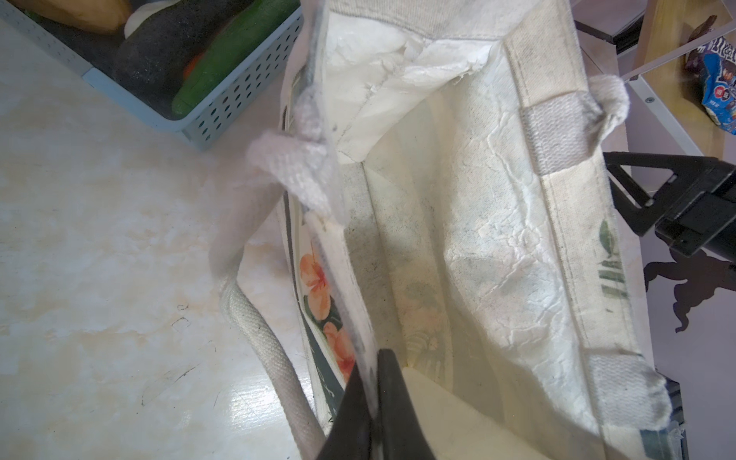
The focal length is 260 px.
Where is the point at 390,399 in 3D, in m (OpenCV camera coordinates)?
(0.006, 0.040, 0.068)

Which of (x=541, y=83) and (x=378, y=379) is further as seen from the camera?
(x=541, y=83)

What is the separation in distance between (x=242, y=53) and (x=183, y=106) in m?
0.064

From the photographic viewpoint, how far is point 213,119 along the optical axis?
0.784 ft

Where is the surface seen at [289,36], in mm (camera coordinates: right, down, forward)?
(-79, -183, 257)

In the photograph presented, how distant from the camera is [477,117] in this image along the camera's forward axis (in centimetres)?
16.1

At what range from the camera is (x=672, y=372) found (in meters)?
0.557

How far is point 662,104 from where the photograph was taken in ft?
0.976

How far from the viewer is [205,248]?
0.889 feet

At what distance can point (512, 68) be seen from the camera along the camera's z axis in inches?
5.67

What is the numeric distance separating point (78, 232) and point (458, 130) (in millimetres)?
333

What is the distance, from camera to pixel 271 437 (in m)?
0.284

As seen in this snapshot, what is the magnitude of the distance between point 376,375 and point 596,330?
0.176 meters

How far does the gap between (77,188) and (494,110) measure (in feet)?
1.153

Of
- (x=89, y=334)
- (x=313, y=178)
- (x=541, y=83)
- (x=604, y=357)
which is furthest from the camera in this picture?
(x=89, y=334)

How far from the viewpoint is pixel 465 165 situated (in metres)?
0.178

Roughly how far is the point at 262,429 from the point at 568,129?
1.189ft

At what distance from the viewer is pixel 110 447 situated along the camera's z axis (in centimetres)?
23.9

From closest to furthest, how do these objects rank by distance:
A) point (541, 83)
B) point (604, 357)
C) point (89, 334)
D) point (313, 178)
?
point (313, 178), point (541, 83), point (604, 357), point (89, 334)

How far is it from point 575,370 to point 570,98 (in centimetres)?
16.4

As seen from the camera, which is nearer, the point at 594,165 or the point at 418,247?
the point at 594,165

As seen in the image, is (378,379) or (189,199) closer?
(378,379)

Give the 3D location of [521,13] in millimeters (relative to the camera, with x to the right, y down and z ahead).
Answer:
(79, -104, 128)
